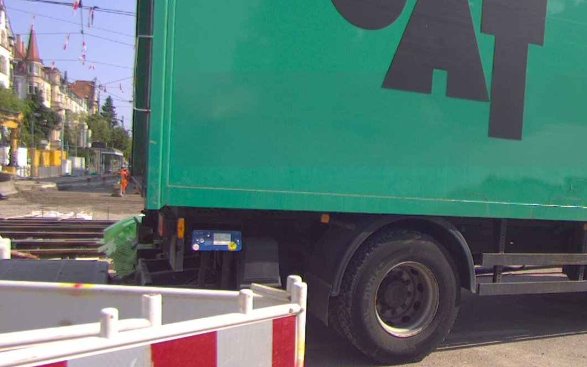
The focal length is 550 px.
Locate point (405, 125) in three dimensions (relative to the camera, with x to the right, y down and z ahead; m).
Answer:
(0.85, -0.43, 4.11)

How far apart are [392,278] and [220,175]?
5.42 feet

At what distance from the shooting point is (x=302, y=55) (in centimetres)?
387

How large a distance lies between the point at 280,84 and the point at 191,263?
167cm

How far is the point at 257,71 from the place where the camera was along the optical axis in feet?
12.3

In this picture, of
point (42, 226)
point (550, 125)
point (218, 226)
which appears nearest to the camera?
point (218, 226)

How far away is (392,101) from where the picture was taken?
13.4ft

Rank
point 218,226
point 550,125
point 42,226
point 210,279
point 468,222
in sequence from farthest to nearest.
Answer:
point 42,226 > point 468,222 > point 550,125 > point 210,279 > point 218,226

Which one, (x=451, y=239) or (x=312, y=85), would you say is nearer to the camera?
(x=312, y=85)

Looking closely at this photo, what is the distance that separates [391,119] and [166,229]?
5.75 ft

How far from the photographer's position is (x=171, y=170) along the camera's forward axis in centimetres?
365

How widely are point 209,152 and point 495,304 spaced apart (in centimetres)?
408

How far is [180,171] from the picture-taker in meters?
3.66

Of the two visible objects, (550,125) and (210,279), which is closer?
(210,279)

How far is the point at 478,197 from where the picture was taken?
4.37m

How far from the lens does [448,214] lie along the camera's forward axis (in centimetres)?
458

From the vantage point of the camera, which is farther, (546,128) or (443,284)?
(546,128)

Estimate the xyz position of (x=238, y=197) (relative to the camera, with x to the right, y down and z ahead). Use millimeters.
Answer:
(-359, 91, 3755)

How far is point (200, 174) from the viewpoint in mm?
3697

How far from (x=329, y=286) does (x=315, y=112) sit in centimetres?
120

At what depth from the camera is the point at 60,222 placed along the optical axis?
13.9 metres

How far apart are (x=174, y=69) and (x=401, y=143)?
1.66m

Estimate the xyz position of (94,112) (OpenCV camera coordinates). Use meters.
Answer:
(-21.11, -7.34, 63.40)
